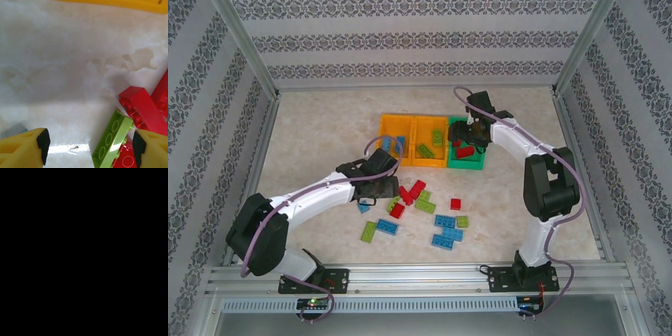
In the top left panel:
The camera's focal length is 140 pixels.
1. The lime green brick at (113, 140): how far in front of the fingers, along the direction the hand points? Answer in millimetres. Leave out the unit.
29
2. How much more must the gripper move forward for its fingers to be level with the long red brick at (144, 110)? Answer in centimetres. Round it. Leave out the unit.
4
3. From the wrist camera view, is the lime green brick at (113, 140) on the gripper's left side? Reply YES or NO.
NO
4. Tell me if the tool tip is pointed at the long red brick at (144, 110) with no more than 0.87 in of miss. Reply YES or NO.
NO
